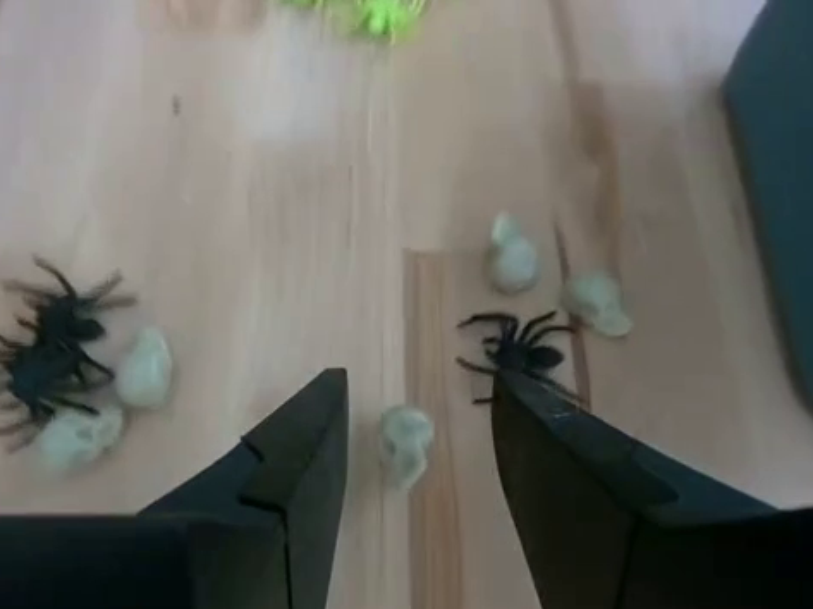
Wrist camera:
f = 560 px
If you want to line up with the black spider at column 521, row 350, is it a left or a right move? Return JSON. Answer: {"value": "right"}
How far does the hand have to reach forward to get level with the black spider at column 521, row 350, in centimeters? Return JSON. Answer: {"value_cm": 3.3}
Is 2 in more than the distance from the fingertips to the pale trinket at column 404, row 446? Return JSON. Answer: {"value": true}
